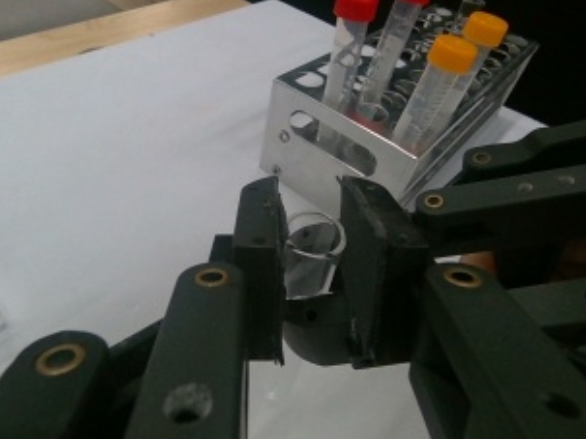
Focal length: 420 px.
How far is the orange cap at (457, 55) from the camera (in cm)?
20.0
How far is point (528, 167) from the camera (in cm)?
12.3
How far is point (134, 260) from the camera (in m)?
0.24
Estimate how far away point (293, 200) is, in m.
0.29
